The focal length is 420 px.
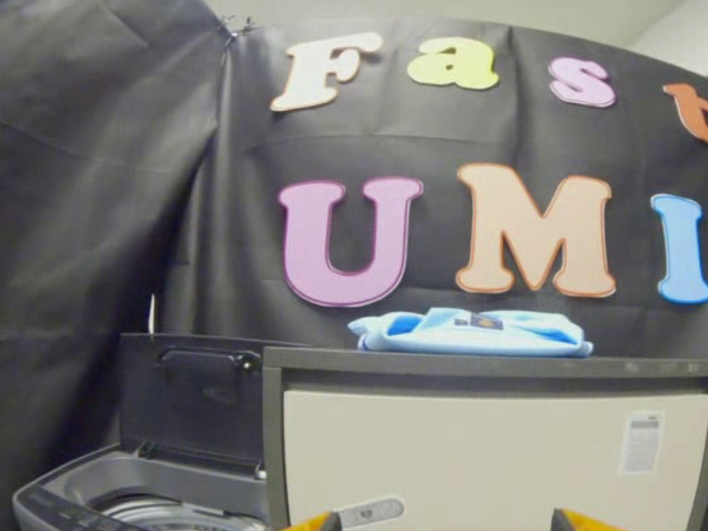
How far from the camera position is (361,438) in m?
0.269

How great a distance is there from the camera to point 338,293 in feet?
2.684

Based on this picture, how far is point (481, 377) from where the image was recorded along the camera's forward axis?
0.271m

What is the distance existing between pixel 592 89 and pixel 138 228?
1122 millimetres

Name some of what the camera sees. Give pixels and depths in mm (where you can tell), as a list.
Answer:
- blue clothes [471, 332]: 299 mm
- washer [140, 522]
- cabinet [484, 484]: 247 mm

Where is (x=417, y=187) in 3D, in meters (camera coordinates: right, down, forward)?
(0.121, -0.185, 0.842)

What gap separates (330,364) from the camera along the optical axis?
0.933ft

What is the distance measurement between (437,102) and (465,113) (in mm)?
73

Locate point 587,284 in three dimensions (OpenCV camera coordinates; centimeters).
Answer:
(46.3, 2.9, 74.4)

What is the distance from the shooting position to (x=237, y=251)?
86.5 centimetres

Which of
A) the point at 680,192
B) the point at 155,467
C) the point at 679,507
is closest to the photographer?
the point at 679,507

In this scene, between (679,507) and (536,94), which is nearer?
(679,507)

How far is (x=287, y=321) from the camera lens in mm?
823

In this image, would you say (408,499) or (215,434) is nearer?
(408,499)

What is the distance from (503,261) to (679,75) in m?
1.020

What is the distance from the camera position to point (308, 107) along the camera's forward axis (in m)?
0.917

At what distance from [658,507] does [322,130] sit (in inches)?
37.36

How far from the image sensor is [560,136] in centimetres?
84.7
